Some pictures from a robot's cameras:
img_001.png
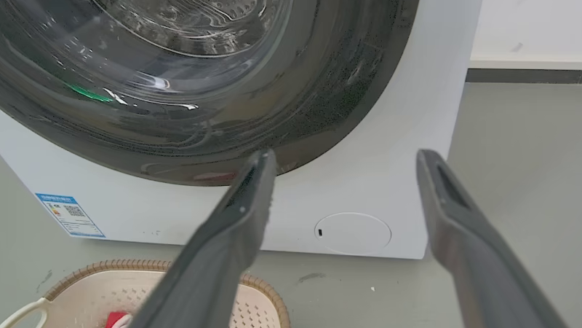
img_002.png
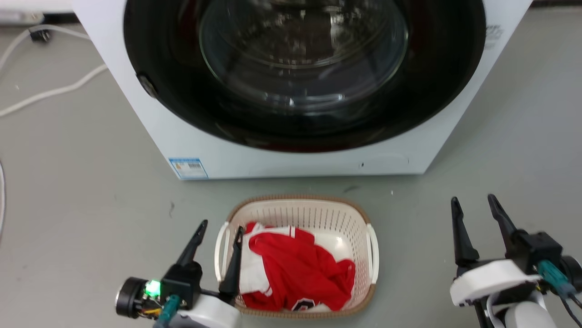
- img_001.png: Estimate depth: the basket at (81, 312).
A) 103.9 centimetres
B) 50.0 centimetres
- B
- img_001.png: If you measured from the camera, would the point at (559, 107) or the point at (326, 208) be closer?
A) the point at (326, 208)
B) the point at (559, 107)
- A
